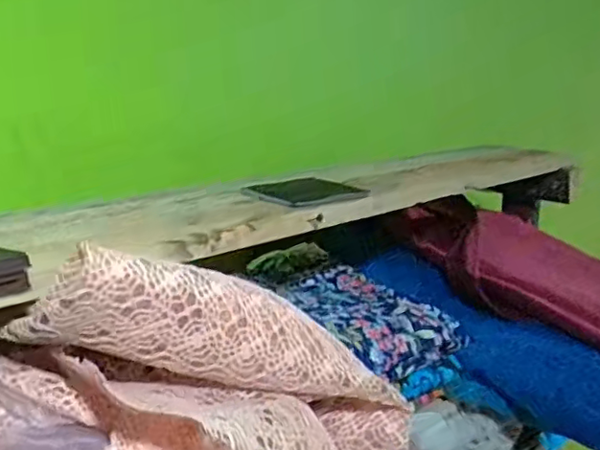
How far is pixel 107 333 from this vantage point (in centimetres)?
34.9

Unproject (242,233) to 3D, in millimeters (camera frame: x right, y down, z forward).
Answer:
(-42, 6, 462)

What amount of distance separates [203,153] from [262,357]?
0.603 m

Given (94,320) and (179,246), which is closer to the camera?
(94,320)

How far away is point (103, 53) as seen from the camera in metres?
0.940

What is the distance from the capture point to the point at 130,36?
91.9 cm

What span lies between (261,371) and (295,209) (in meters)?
0.154

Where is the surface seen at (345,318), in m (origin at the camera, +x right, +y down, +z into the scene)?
(0.043, 0.089, 0.593)

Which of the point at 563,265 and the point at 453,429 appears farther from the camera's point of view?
the point at 563,265

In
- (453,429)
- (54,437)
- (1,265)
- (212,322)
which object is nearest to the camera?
(1,265)

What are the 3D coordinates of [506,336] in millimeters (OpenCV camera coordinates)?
(255, 138, 771)

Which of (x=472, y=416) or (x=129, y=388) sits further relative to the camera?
(x=472, y=416)

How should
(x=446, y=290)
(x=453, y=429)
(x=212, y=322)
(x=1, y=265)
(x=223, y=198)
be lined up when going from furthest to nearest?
1. (x=446, y=290)
2. (x=453, y=429)
3. (x=223, y=198)
4. (x=212, y=322)
5. (x=1, y=265)

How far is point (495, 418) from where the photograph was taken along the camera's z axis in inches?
29.39

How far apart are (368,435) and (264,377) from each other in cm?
11.1

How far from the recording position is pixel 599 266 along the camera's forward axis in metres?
0.771

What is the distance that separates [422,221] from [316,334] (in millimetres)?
428

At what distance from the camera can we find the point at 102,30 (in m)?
0.932

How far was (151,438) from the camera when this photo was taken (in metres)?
0.363

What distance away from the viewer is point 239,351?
385mm

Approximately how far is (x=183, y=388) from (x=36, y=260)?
12.2 cm

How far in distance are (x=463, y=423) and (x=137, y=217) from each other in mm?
469

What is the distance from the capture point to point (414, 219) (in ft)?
2.719
